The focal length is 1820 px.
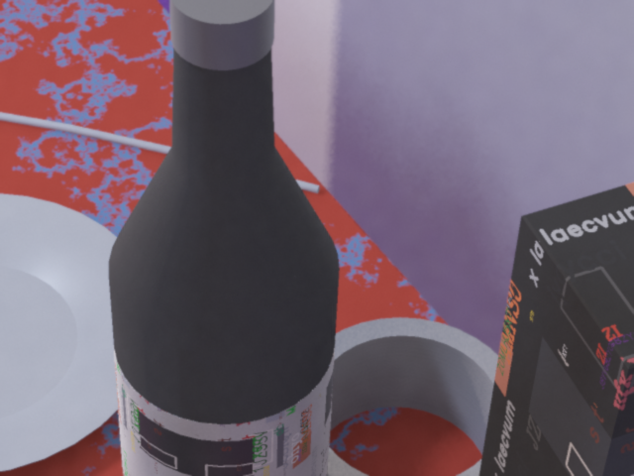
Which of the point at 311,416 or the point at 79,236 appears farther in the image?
the point at 79,236

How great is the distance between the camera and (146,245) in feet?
1.874

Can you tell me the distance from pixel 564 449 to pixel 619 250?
7.5 cm

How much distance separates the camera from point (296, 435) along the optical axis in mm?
619

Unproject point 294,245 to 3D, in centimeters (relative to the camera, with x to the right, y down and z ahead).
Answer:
(-0.7, 0.2, 57.1)

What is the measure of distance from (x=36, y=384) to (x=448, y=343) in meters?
0.182

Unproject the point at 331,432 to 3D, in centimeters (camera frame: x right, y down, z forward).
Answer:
(0.6, 8.4, 78.6)

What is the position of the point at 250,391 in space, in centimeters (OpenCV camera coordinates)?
(-2.2, 4.9, 58.8)

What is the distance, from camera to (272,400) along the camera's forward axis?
0.596m

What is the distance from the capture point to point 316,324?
0.586 meters

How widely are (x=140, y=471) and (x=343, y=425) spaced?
16.6 centimetres

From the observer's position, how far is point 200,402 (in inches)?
23.27

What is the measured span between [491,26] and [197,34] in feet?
2.490

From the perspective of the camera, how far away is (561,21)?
1.173 m

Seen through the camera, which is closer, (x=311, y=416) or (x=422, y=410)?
(x=311, y=416)

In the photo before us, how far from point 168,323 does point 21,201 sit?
300 mm

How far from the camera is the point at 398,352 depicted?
0.770m

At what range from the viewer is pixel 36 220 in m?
0.849

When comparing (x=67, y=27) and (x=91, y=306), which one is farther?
(x=67, y=27)

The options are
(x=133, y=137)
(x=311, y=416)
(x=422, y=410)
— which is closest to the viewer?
(x=311, y=416)

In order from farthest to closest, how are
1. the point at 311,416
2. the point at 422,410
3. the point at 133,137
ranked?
the point at 133,137 → the point at 422,410 → the point at 311,416

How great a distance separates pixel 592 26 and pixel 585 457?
58.8 cm

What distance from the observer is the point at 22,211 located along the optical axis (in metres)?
0.852
